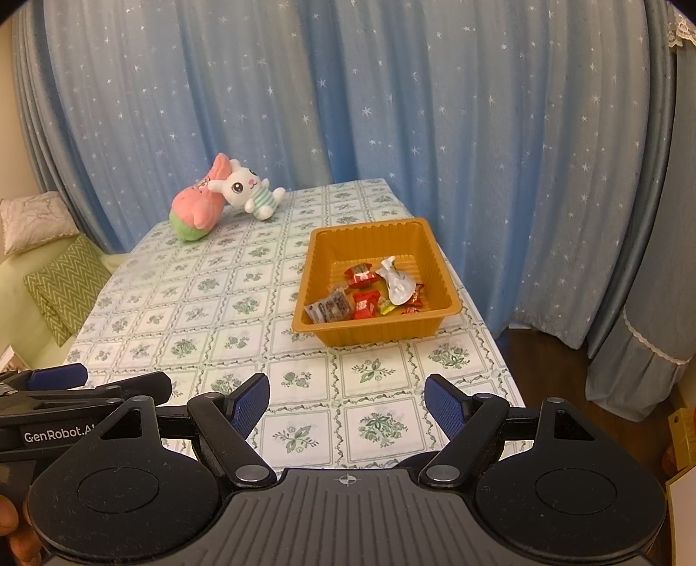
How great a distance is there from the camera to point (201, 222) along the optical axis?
72.2cm

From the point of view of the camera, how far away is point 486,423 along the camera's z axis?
0.076 meters

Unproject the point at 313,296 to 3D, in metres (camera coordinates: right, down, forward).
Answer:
(-0.047, -0.007, 0.483)

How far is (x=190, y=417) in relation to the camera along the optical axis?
80 mm

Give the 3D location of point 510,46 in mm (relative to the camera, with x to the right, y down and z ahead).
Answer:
(452, -701, 607)

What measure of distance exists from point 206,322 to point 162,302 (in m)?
0.157

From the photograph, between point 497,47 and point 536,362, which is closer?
point 497,47

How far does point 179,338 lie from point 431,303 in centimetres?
42.3

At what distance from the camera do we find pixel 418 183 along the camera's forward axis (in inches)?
40.58

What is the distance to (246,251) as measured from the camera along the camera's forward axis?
707 millimetres

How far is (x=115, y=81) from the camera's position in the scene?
82.5cm

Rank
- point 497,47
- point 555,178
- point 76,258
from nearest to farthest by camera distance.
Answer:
point 497,47, point 555,178, point 76,258

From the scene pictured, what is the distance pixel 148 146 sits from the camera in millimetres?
1010

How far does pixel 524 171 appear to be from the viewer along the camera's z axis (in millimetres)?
880

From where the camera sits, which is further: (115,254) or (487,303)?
(115,254)

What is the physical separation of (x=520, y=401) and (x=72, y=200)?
1.894 meters

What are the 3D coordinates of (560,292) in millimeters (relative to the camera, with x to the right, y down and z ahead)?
(902, -37, 1159)

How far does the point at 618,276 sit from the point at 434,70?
3.230ft

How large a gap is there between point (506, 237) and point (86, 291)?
1726 mm

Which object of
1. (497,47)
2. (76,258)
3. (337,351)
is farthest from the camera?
(76,258)

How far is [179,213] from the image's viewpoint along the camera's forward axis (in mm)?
741

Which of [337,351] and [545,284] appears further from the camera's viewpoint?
[545,284]

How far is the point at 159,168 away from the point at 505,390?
1.329 metres
